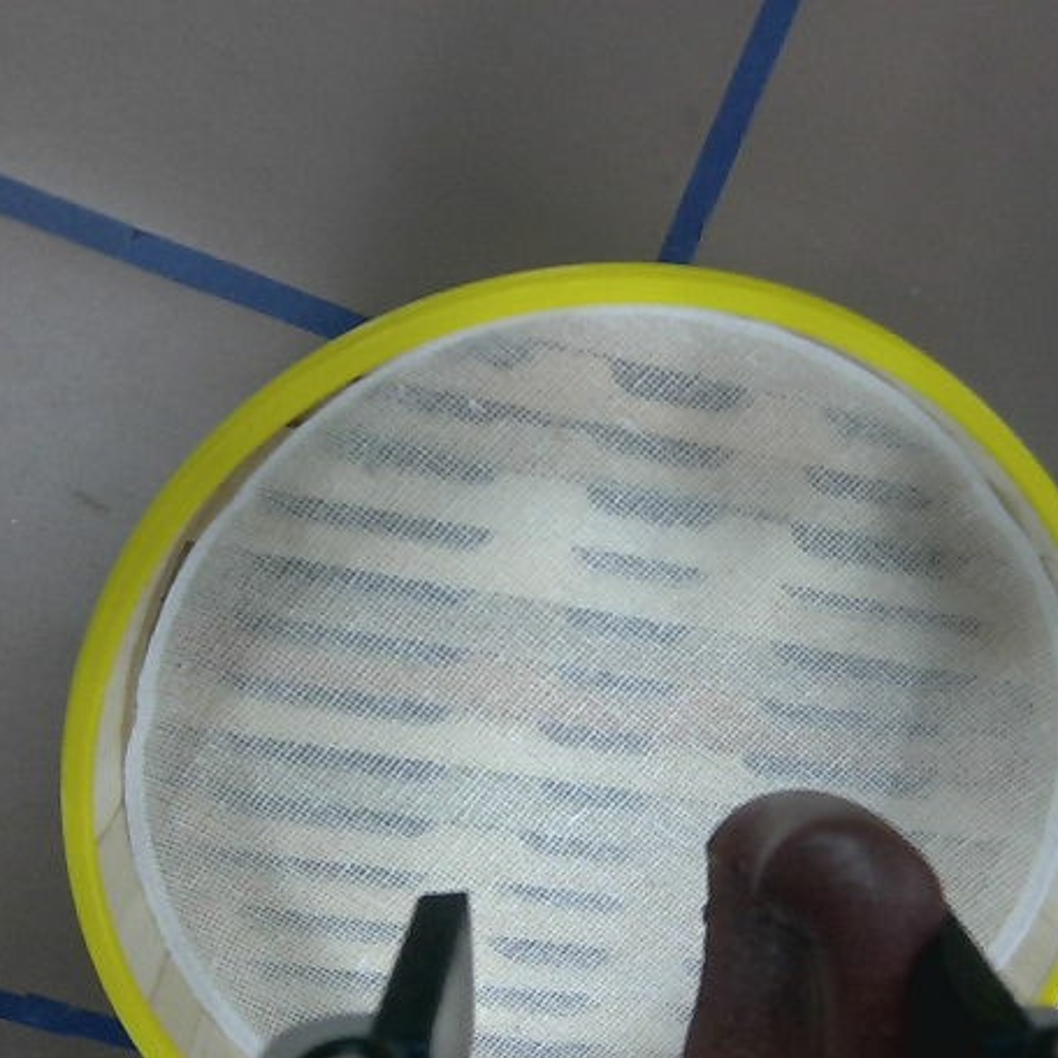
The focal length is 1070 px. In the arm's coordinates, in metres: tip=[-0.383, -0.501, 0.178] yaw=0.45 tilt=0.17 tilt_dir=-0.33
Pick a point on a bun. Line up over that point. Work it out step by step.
Bun: pixel (810, 929)
Where the gripper would land: (597, 721)
Gap right in the image ≈ 0.017 m
Gap up in the image ≈ 0.008 m (measured parallel to the ground, though from here the point appears below the landing spot)
Image right, in the arm's axes = (cos(yaw), sin(yaw)) = (cos(0.45), sin(0.45)) = (0.900, 0.435)
Image up, in the arm's axes = (-sin(yaw), cos(yaw)) = (-0.435, 0.900)
Move = gap right × image right + gap up × image up = 0.017 × (0.900, 0.435) + 0.008 × (-0.435, 0.900) = (0.012, 0.015) m
New position = tip + move = (-0.383, -0.501) + (0.012, 0.015) = (-0.371, -0.486) m
Distance to move = √(0.012² + 0.015²) = 0.019 m
Already lined up (within 0.02 m)? 0.019 < 0.02, so yes
